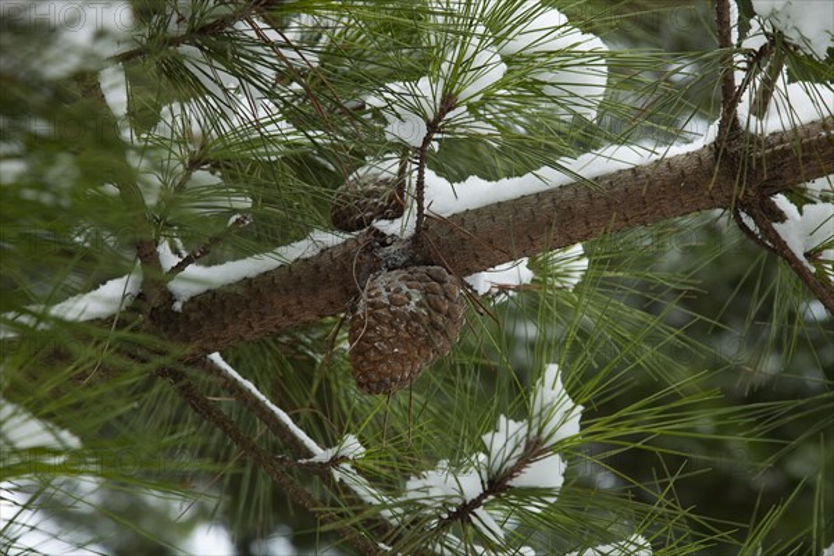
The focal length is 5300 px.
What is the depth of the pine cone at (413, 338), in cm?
314.1
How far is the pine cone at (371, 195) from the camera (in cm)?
323.9
